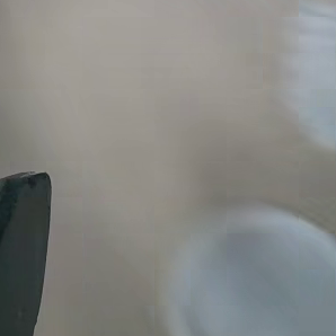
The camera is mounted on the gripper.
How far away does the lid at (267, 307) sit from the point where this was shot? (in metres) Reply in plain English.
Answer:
From the viewpoint of this photo, the lid at (267, 307) is 0.171 metres away.
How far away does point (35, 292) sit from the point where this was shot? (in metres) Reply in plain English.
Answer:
From the viewpoint of this photo, point (35, 292) is 0.083 metres away.
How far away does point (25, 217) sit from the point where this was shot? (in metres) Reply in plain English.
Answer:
From the viewpoint of this photo, point (25, 217) is 0.080 metres away.
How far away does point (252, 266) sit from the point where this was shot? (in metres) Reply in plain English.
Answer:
From the viewpoint of this photo, point (252, 266) is 0.182 metres away.
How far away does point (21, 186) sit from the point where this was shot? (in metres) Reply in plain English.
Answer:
From the viewpoint of this photo, point (21, 186) is 0.080 metres away.
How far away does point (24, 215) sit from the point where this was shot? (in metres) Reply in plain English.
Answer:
From the viewpoint of this photo, point (24, 215) is 0.079 metres away.
